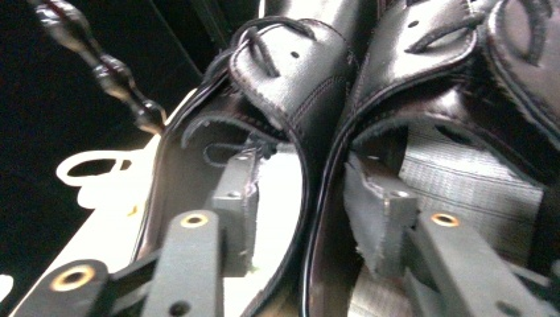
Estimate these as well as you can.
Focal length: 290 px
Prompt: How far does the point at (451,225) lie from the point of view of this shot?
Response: 6.8 cm

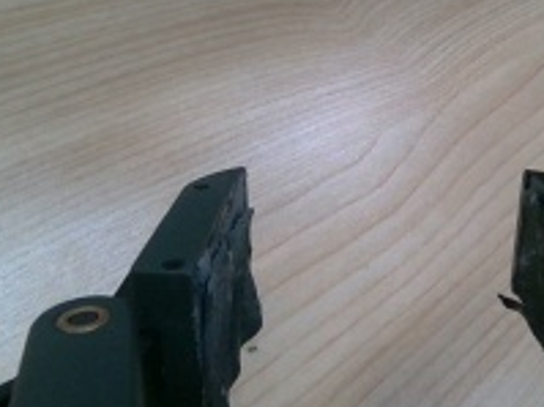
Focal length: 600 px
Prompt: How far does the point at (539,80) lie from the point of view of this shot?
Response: 21.9 cm

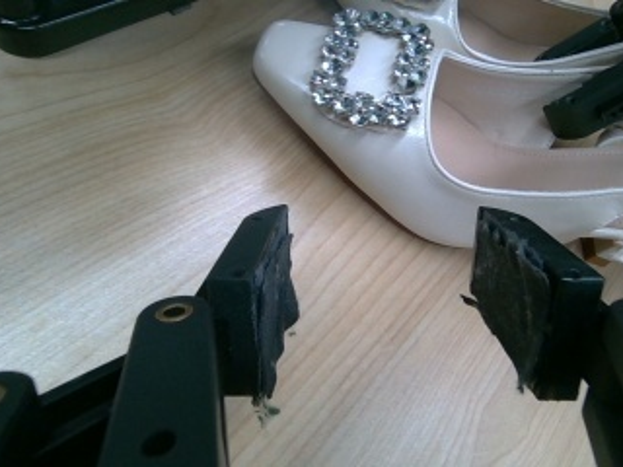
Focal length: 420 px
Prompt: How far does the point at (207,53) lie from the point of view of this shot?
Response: 18.7 cm

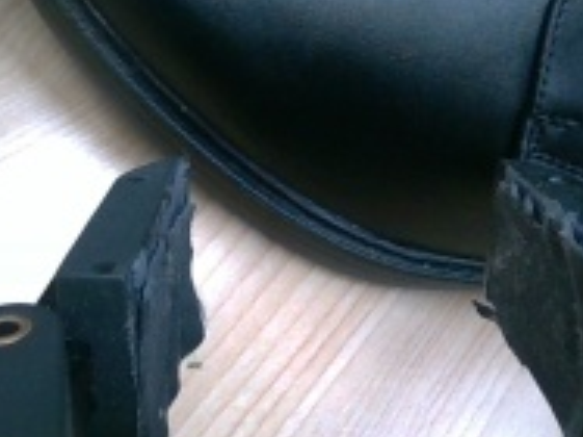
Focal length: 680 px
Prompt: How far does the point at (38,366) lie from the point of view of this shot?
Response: 6.6 cm

